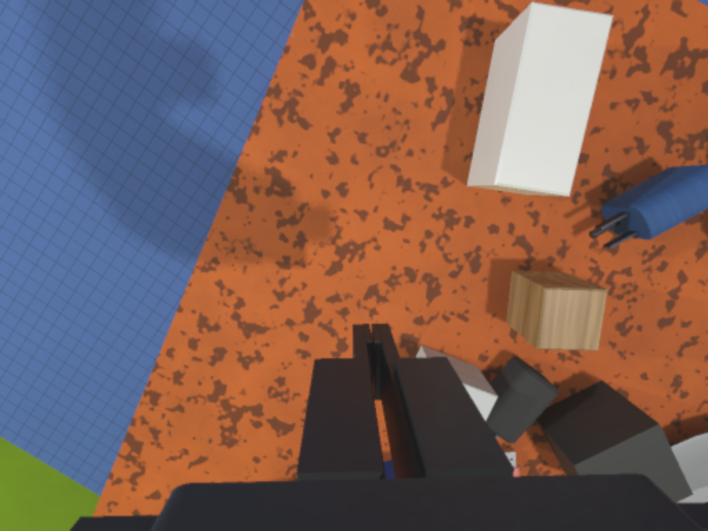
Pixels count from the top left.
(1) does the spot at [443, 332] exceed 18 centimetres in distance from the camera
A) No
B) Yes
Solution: B)
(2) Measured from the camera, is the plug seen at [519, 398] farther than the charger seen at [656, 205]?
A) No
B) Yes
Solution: B)
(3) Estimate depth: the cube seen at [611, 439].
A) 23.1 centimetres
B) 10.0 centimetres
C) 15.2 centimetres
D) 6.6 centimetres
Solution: A)
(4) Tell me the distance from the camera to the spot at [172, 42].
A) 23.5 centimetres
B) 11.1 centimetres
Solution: A)
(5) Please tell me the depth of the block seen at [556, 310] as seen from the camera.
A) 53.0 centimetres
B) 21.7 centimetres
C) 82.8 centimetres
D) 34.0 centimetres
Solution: B)
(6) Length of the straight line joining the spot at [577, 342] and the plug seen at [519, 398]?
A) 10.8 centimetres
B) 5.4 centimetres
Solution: B)
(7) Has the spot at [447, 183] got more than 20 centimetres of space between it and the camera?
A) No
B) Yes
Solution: B)
